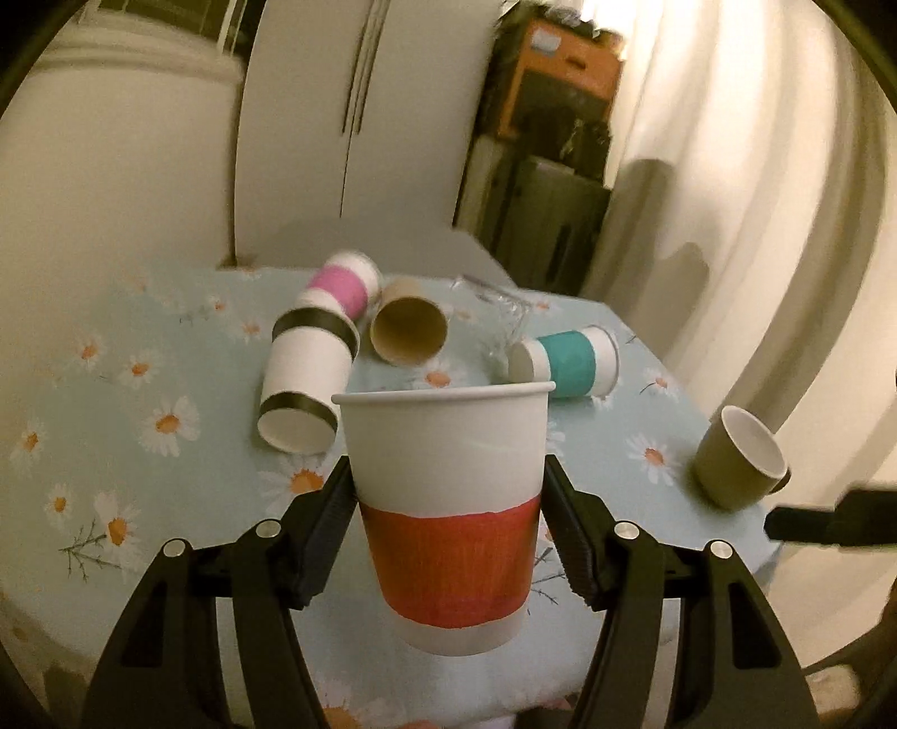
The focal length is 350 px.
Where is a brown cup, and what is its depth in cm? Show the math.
Location: (410, 331)
Edge pixels: (375, 350), (432, 301)
Span in pixels = sqrt((432 - 375)**2 + (350 - 301)**2) = 75 px
Physical span ~ 6.9 cm
Depth = focal length * physical span / span in pixels = 350 * 6.9 / 75 = 32.2 cm
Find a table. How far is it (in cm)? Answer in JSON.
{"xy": [169, 505], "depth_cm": 15.9}
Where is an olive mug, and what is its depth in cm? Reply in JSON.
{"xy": [740, 466], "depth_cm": 21.3}
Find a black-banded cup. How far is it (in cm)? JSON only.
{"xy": [306, 387], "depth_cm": 20.2}
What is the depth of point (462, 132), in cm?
120.7
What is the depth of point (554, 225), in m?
1.04
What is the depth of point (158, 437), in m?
0.20
